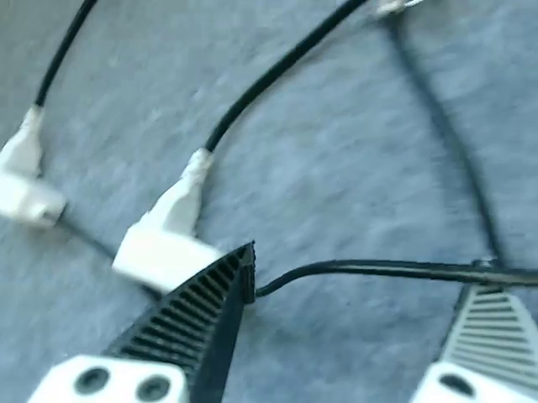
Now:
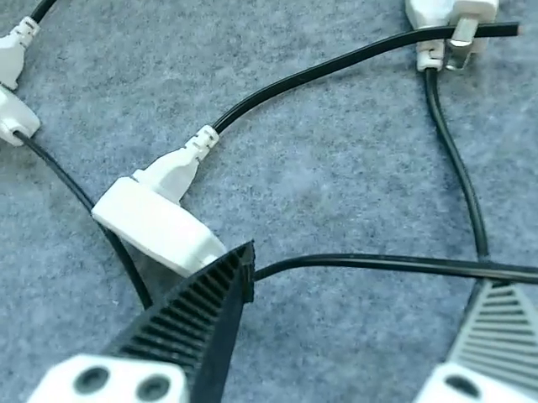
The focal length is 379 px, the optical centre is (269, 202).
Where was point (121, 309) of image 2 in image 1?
hidden
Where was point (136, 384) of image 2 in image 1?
on the gripper
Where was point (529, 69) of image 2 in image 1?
out of view
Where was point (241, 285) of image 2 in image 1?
on the gripper
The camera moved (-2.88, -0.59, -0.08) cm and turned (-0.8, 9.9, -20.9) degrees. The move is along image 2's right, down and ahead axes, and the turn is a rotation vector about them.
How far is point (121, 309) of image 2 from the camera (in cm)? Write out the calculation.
Same point in image 1: hidden, so can't triangulate
Estimated depth ≈ 15.1 cm
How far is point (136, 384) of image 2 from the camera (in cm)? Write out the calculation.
Same point in image 1: it moves with the camera, so can't triangulate
Estimated depth ≈ 7.1 cm
